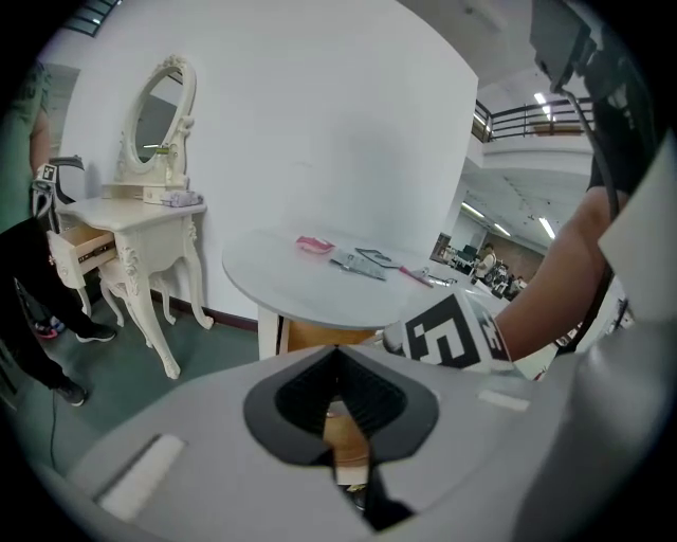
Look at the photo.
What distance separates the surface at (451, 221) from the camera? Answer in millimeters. Roughly 3746 mm.
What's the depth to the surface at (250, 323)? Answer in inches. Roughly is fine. Maybe 37 in.
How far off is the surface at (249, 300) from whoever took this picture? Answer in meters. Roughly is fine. I'd say 0.88 m.
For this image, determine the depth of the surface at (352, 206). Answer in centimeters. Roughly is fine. Approximately 72 cm.
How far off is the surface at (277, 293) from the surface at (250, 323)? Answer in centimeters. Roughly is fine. Just about 92 cm.
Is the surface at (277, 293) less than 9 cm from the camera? no
